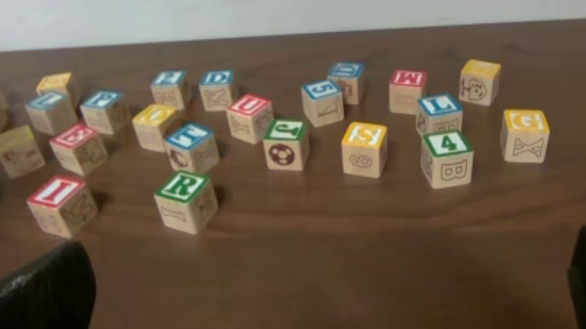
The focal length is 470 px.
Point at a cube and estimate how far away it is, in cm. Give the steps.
Pixel: (447, 152)
Endpoints: (447, 131), (447, 186)
Size in pixels = 186 - 131 = 55 px
True size ~ 4.1 cm
Distance from the camera = focal length * true size / size in pixels = 470 * 4.1 / 55 = 35.0 cm
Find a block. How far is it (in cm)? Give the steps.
Pixel: (186, 197)
Endpoints: (177, 173), (197, 232)
Size in pixels = sqrt((197 - 177)**2 + (232 - 173)**2) = 62 px
True size ~ 4.4 cm
Distance from the camera = focal length * true size / size in pixels = 470 * 4.4 / 62 = 33.4 cm
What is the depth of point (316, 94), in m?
0.421
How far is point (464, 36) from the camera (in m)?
0.571
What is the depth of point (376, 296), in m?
0.276
